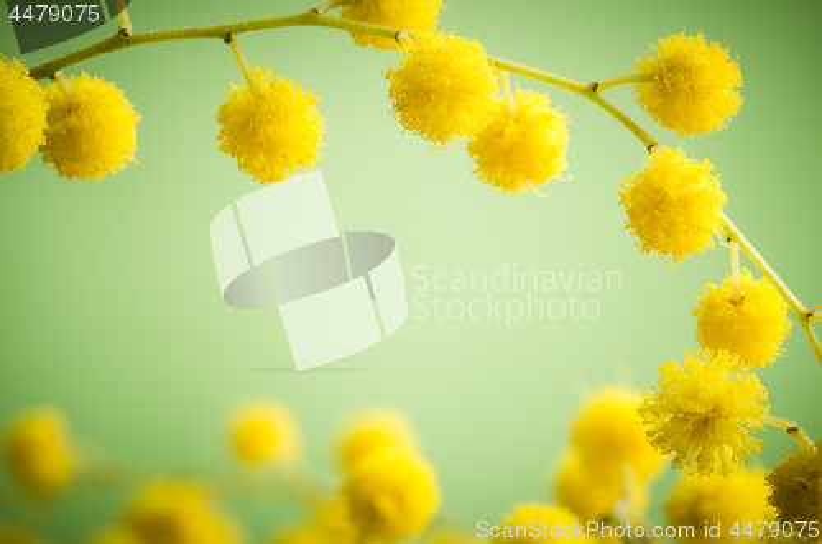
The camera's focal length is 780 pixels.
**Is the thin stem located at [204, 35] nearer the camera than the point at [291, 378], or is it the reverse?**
the thin stem located at [204, 35]

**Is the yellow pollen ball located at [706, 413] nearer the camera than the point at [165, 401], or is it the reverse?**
the yellow pollen ball located at [706, 413]

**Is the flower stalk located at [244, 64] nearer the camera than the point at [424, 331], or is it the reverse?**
the flower stalk located at [244, 64]

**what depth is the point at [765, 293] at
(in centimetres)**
about 6.0 centimetres

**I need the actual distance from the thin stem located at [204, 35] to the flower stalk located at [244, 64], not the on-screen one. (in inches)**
about 0.2 inches

